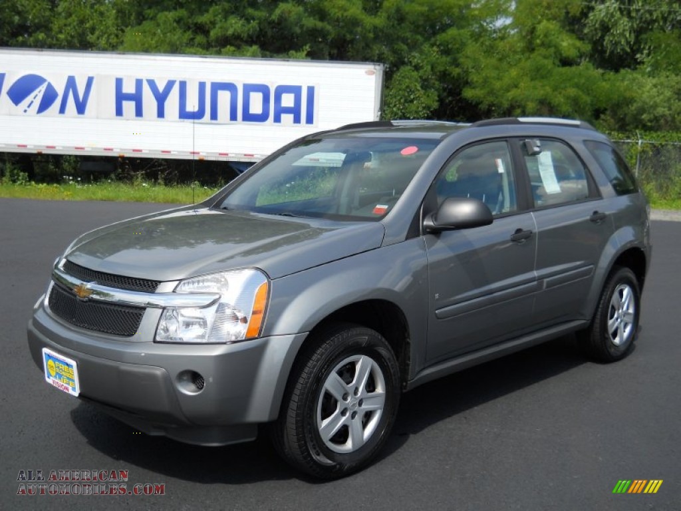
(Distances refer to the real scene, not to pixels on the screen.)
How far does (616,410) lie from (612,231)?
1381 millimetres

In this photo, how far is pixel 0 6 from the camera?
28.2 metres

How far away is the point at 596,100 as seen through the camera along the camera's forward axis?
83.6 ft

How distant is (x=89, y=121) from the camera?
20344 mm

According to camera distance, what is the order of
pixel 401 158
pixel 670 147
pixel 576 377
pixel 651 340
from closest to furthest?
pixel 401 158
pixel 576 377
pixel 651 340
pixel 670 147

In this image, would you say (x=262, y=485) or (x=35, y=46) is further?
(x=35, y=46)

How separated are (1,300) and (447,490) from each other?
5140 mm

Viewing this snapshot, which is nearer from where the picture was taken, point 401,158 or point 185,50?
point 401,158

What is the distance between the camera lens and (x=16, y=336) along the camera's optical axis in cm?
617

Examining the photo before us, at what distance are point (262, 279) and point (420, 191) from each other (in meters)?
1.24

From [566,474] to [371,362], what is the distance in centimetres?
113

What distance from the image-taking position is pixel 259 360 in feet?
11.5

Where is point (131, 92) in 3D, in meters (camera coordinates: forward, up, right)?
(20.19, 4.19, -5.37)

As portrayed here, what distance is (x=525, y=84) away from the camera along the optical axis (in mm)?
24734

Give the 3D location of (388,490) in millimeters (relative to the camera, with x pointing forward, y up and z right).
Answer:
(3770, -1125, 228)

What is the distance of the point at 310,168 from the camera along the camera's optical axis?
5.17 metres

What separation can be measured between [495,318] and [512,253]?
416 millimetres

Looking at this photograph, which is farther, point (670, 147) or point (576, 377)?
point (670, 147)

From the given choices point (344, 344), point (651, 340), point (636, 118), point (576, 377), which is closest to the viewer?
point (344, 344)

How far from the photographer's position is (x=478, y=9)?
2703cm

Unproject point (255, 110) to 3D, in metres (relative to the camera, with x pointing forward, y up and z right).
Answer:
(19.95, 3.67, -2.17)

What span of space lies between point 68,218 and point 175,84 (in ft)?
23.8

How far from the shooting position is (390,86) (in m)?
25.9
